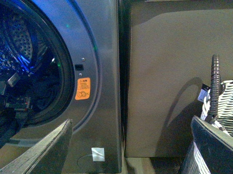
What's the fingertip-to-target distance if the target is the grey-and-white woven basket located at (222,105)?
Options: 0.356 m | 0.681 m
0.356 m
